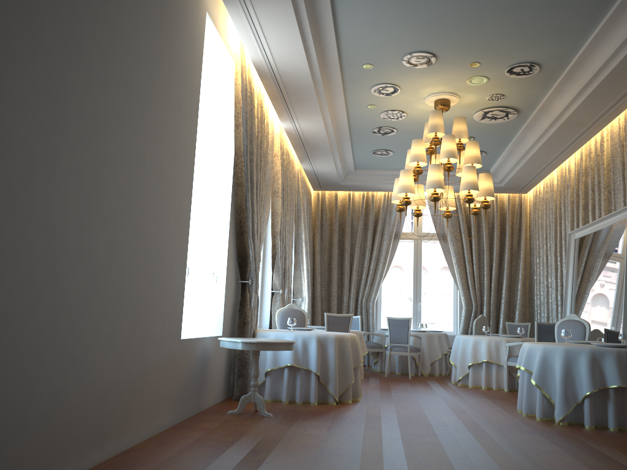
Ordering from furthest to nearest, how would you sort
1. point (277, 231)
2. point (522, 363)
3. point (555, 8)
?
1. point (277, 231)
2. point (522, 363)
3. point (555, 8)

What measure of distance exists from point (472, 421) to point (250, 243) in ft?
10.8

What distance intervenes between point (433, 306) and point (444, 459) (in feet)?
50.3

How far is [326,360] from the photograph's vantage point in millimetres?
6608

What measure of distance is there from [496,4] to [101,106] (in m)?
4.22

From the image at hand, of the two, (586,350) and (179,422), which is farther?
(586,350)

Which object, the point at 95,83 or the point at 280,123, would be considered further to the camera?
the point at 280,123

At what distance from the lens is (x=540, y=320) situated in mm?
11367

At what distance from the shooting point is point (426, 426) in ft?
17.7

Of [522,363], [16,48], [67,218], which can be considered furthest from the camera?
[522,363]

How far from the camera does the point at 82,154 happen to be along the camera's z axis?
330 cm

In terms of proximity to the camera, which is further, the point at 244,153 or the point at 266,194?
the point at 266,194

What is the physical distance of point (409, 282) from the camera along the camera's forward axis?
1929 centimetres

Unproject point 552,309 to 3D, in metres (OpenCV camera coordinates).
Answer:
(4.72, 1.47, 10.73)

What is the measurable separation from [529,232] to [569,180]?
277 centimetres

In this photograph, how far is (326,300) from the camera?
1286 cm

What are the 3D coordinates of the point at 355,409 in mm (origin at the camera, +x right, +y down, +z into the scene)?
(482, 2003, 6243)

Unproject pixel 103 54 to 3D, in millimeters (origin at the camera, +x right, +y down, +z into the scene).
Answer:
(-1358, -1169, 3507)

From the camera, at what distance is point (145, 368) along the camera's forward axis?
4.27 m

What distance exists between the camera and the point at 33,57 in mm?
2810

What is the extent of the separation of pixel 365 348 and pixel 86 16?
7498 mm

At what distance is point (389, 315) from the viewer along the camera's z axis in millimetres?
19185

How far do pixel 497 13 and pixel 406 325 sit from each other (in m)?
5.86
